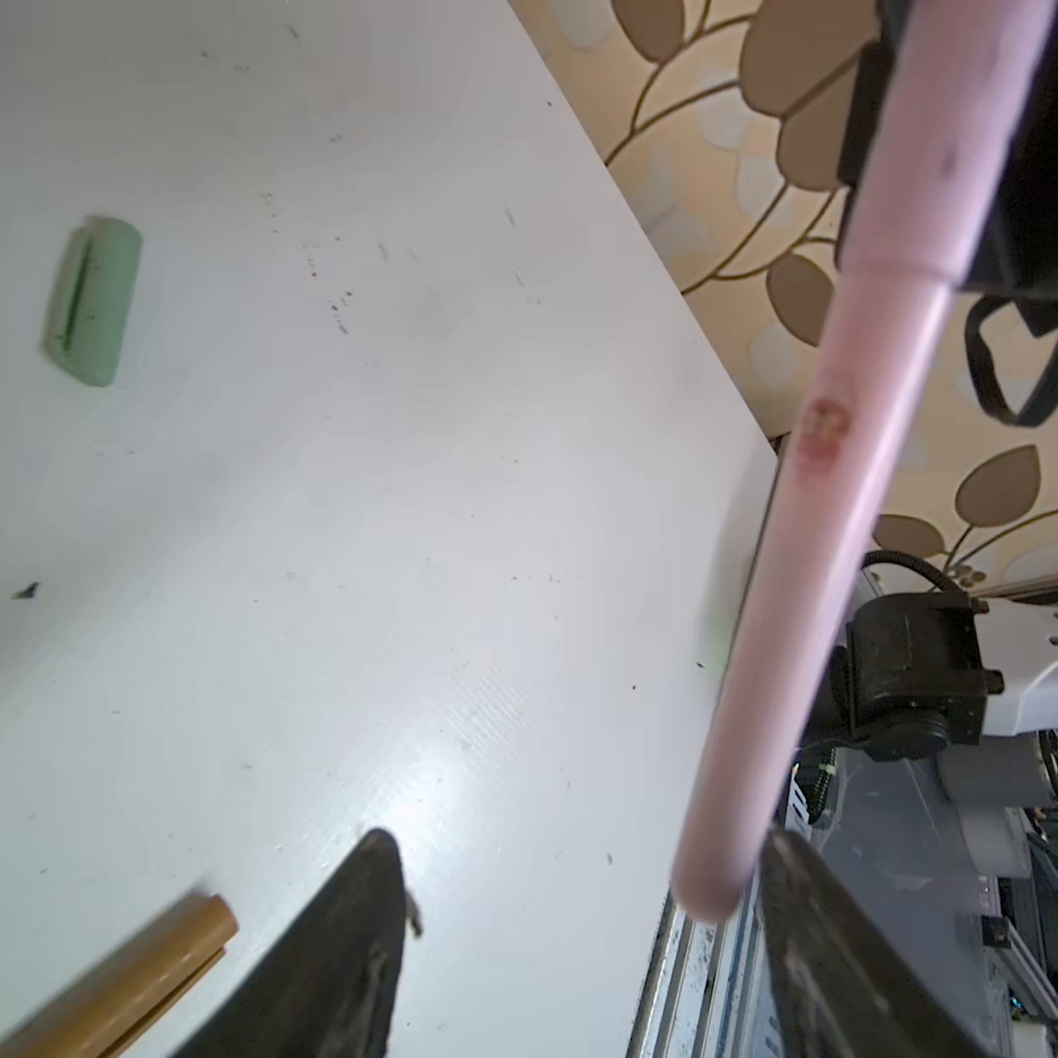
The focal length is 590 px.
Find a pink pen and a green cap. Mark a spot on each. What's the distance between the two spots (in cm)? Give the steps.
Pink pen: pixel (831, 513), depth ~ 6.7 cm
Green cap: pixel (93, 298), depth ~ 19.7 cm
Gap across the image ~ 20.6 cm
Depth gap = 19.7 - 6.7 = 13.0 cm
Distance = sqrt(gap across the image**2 + depth gap**2) = sqrt(20.6**2 + 13.0**2) = 24.4 cm
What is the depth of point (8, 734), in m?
0.160
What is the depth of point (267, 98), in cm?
27.7
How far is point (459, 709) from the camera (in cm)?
26.2
